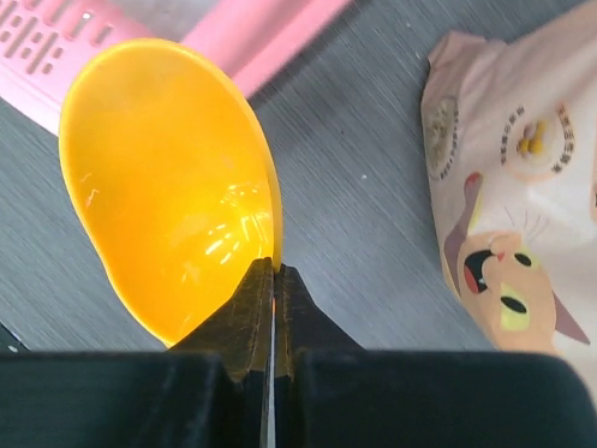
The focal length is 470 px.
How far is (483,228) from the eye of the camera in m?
0.243

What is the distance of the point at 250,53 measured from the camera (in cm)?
23.1

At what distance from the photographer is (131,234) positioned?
0.535 ft

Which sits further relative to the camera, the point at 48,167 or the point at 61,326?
the point at 61,326

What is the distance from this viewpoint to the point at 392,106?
1.093ft

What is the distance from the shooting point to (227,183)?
161 millimetres

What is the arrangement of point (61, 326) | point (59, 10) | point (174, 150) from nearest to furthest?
point (174, 150) < point (59, 10) < point (61, 326)

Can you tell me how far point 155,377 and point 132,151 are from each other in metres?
0.123

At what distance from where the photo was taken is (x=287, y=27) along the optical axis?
0.234 meters

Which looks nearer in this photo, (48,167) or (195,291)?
(195,291)

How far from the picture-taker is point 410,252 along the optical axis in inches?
14.07

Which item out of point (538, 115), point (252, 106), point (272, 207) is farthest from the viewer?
point (252, 106)

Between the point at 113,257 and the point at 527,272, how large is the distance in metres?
0.188

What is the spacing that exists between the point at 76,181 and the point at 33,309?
0.273 m

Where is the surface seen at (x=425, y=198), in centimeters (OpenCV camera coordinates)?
(9.3, -1.9, 34.8)

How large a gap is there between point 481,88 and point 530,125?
48 millimetres

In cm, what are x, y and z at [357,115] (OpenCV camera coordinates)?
(4.2, -7.7, 33.4)

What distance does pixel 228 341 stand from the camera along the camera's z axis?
0.083 m

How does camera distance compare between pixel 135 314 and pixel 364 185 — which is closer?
pixel 135 314

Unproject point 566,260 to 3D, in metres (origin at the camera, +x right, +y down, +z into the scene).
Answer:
(0.122, 0.016, 0.217)

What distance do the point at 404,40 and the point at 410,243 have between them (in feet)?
0.476

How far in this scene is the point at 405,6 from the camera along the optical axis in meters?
0.318

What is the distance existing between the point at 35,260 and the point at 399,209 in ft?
0.914
